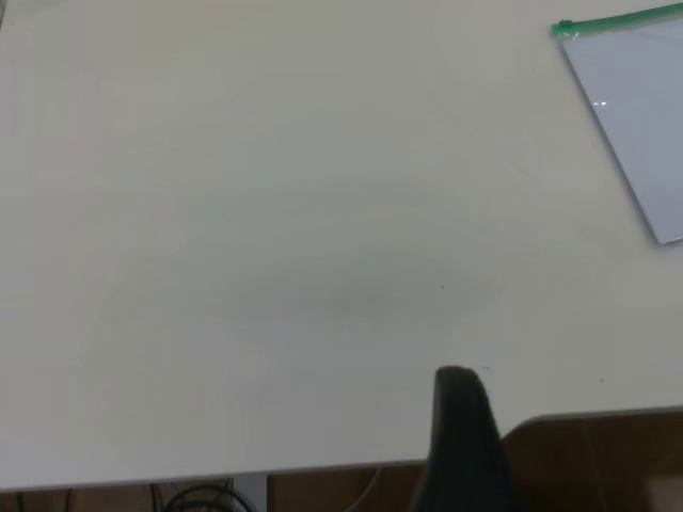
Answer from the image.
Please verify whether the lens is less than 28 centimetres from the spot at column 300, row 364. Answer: no
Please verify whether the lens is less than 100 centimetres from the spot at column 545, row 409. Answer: yes
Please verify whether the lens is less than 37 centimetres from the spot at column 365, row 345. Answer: no
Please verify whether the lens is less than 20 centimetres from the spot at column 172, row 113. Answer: no
